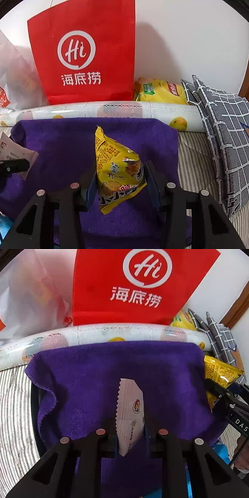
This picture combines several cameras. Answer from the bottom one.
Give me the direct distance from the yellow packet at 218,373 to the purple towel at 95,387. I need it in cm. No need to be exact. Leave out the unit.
18
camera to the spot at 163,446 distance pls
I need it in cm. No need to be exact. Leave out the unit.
6
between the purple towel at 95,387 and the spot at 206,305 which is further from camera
spot at 206,305
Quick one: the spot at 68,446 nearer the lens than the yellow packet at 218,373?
yes
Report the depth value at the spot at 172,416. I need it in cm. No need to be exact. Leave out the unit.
17
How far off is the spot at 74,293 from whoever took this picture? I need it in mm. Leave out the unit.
148
